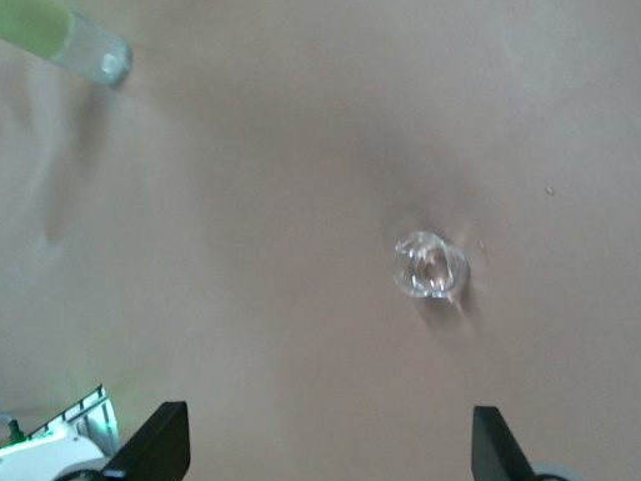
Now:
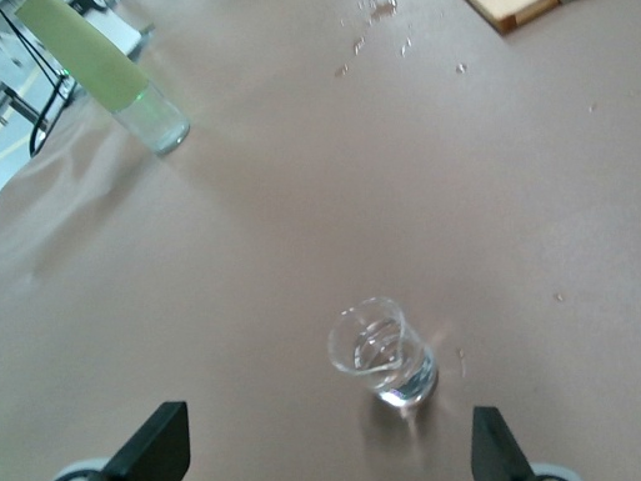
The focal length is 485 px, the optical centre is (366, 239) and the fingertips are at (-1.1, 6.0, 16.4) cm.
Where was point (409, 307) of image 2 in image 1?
[431, 217]
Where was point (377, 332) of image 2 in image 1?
[426, 254]
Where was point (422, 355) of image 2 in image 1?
[457, 258]
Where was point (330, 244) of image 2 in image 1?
[340, 166]
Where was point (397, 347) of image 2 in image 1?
[447, 264]
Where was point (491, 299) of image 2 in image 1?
[497, 199]
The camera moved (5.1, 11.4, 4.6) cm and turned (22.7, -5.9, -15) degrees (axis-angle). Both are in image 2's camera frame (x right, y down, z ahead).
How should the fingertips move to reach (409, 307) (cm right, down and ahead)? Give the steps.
Same point in image 1: (431, 217)
Lens distortion: small
With the camera's turn undone = (431, 217) rotated by (-22.7, 5.9, 15) degrees = (466, 443)
Parallax in y = 443 − 307 = 136 px
Pixels from centre = 443 − 239 = 204 px
Depth = (focal length × move down − pixels from centre × move ahead) ÷ parallax = (485 × 11.4 − 204 × 4.6) ÷ 136 = (5529 − 938.4) ÷ 136 = 4590.6 ÷ 136 = 33.8 cm
Right of the camera = (x − centre x) × depth ÷ focal length = (409 − 366) × 33.8 ÷ 485 = 3.0 cm
Down from the camera = (y − centre y) × depth ÷ focal length = (307 − 239) × 33.8 ÷ 485 = 4.7 cm
Offset = (right, down, depth) − fingertips = (3.0, 4.7, 33.8) − (-1.1, 6.0, 16.4) = (4.1, -1.3, 17.4) cm
If I closed now, would that point be between the fingertips? no
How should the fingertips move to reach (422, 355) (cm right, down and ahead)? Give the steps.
Same point in image 1: (457, 258)
Lens distortion: small
With the camera's turn undone = (457, 258) rotated by (-22.7, 5.9, 15) degrees = (487, 501)
Parallax in y = 501 − 355 = 146 px
Pixels from centre = 501 − 239 = 262 px
Depth = (focal length × move down − pixels from centre × move ahead) ÷ parallax = (485 × 11.4 − 262 × 4.6) ÷ 146 = (5529 − 1205.2) ÷ 146 = 4323.8 ÷ 146 = 29.6 cm
Right of the camera = (x − centre x) × depth ÷ focal length = (422 − 366) × 29.6 ÷ 485 = 3.4 cm
Down from the camera = (y − centre y) × depth ÷ focal length = (355 − 239) × 29.6 ÷ 485 = 7.1 cm
Offset = (right, down, depth) − fingertips = (3.4, 7.1, 29.6) − (-1.1, 6.0, 16.4) = (4.5, 1.1, 13.2) cm
If I closed now, would that point be between the fingertips? no
